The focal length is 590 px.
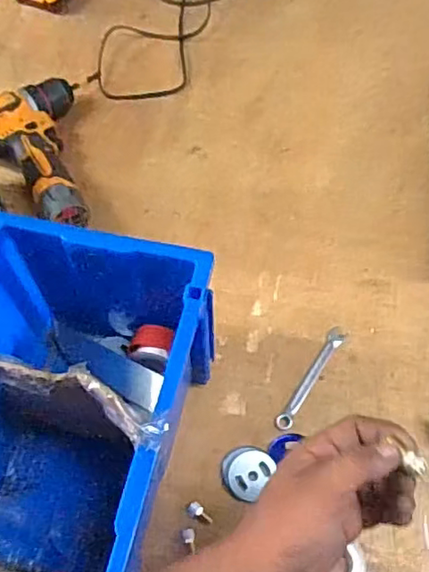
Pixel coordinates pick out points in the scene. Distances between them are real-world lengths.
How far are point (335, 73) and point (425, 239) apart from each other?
28.2 cm

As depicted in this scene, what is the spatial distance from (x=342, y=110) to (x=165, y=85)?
23.9 cm

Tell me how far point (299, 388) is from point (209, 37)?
53.2 centimetres

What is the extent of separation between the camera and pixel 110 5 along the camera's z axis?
971mm

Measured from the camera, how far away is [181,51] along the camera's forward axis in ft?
2.966

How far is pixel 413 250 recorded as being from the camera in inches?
28.96

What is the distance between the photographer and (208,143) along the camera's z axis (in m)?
0.822

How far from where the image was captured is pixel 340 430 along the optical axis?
1.211 ft

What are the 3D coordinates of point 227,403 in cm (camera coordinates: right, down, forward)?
(1.5, 13.0, 62.9)

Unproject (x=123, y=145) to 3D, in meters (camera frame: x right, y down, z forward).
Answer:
(-0.115, -0.165, 0.806)

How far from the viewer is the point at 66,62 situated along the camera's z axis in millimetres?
934

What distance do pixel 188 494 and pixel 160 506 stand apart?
0.103ft

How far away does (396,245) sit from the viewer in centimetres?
74.2

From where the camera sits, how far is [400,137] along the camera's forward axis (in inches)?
32.54

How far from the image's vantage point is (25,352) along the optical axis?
23.85 inches

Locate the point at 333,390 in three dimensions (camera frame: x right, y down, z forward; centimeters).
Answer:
(12.9, 11.7, 63.5)

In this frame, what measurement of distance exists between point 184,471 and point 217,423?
0.064 meters

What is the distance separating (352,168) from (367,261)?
5.55 inches
